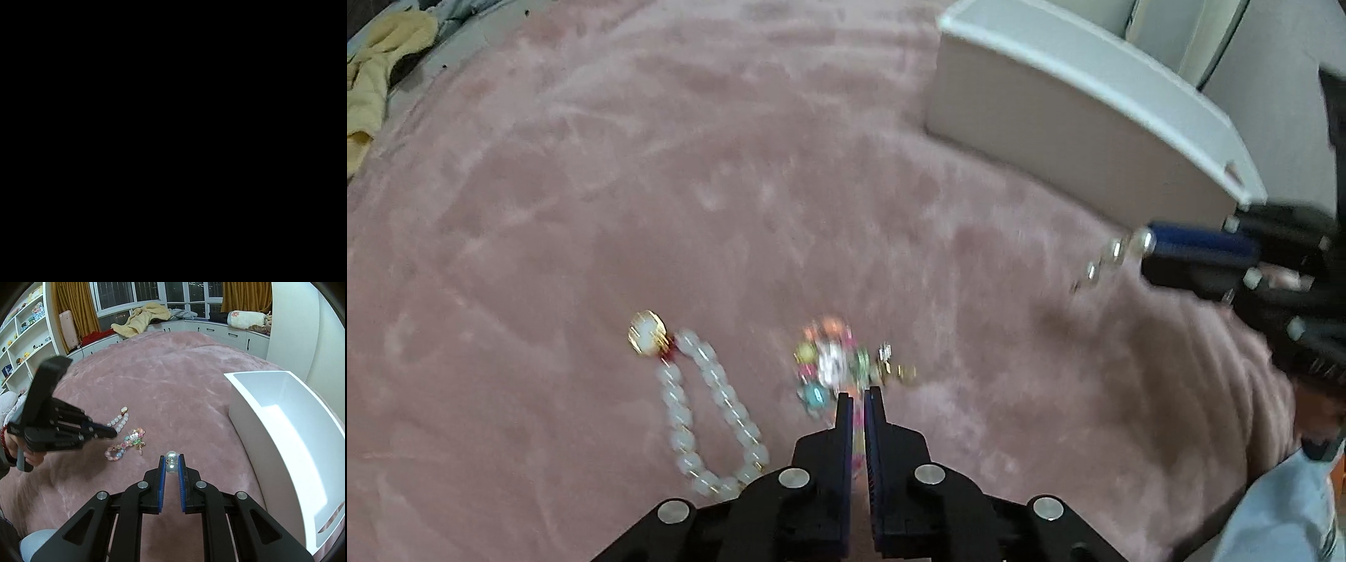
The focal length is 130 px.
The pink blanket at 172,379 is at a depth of 359 mm.
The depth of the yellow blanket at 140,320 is 1364 mm.
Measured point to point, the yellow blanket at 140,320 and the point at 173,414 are 1827 mm apart.
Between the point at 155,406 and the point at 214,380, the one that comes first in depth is the point at 155,406.
